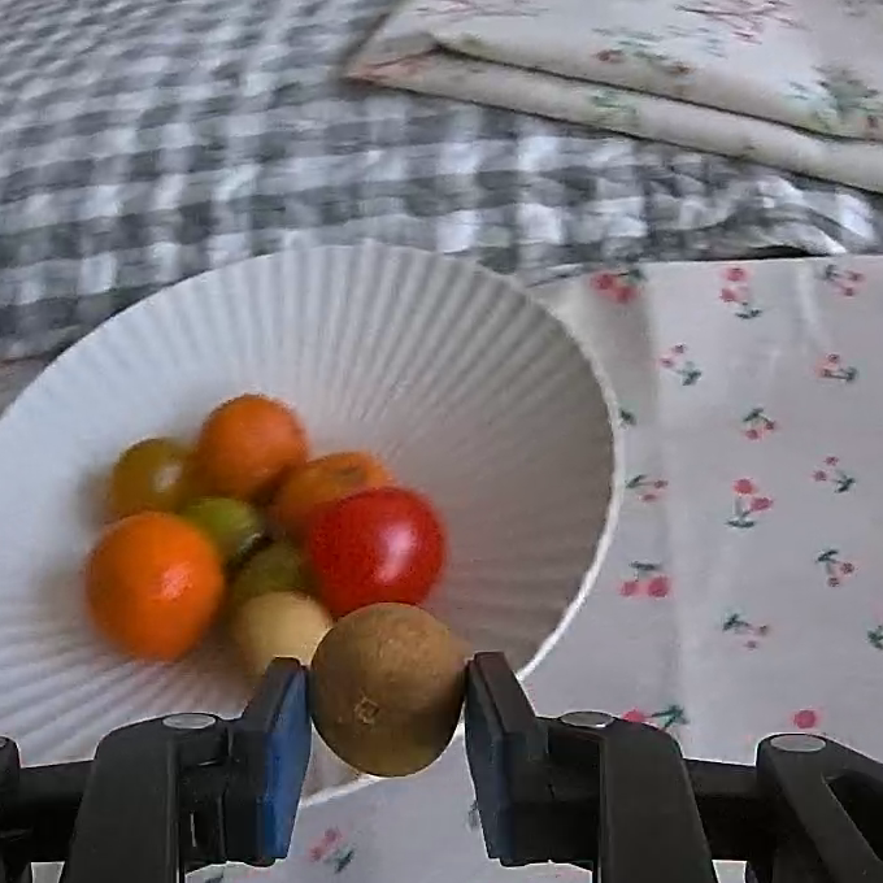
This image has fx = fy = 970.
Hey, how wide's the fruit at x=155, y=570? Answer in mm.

40

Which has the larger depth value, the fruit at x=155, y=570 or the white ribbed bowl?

white ribbed bowl

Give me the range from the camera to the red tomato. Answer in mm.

251

